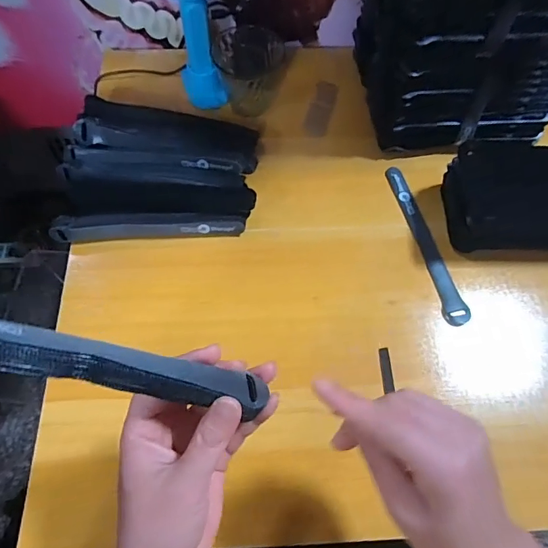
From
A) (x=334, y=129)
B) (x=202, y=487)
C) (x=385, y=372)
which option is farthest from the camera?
(x=334, y=129)

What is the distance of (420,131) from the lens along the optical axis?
1.668 feet

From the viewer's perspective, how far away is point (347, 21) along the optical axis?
0.64m

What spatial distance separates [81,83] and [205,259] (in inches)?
18.37

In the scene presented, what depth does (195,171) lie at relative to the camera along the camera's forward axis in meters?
0.47

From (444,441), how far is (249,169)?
0.35 metres

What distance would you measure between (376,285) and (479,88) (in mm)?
258

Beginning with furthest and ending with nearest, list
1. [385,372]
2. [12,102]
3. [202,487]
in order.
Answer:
[12,102]
[385,372]
[202,487]

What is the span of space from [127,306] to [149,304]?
2.3 centimetres

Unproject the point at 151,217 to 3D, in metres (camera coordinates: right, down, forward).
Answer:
(-0.134, -0.062, 0.461)

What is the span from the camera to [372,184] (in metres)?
0.51

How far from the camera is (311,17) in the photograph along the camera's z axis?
0.64 metres

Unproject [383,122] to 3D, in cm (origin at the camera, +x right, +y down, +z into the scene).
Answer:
(13.5, -18.7, 52.2)

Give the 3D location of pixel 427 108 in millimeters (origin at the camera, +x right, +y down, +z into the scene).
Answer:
(176, -191, 485)

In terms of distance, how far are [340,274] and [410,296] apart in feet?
0.25

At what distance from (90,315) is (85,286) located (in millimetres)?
30

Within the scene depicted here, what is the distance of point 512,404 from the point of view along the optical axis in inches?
15.74

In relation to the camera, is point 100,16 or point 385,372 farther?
point 100,16

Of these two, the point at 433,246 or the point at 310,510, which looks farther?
the point at 433,246

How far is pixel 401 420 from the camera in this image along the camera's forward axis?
9.02 inches

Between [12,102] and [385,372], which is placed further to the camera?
[12,102]

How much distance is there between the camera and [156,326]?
441 mm

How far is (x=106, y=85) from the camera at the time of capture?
0.60 m
